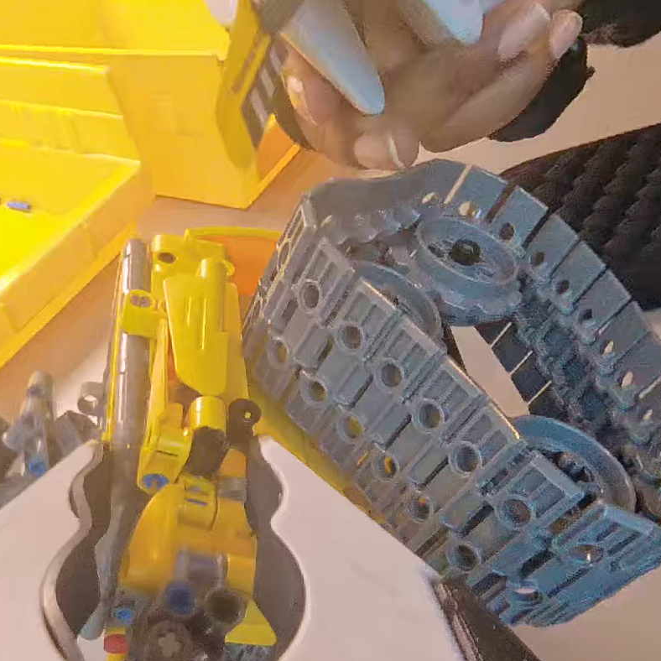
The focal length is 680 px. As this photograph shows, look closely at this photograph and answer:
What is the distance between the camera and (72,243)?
40.6cm

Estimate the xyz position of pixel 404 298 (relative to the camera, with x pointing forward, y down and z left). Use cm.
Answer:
(19.0, -0.5, -1.7)

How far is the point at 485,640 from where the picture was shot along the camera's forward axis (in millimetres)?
85

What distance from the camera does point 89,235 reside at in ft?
1.36

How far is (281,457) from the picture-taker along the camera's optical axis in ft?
0.41

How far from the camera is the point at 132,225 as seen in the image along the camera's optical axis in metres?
0.48

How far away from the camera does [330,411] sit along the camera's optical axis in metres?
0.15

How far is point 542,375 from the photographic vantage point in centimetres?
19.2

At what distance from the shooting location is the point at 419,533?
147 millimetres

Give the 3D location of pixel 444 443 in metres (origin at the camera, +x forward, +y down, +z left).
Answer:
(0.140, 0.024, -0.022)

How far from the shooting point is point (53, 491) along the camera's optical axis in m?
0.10
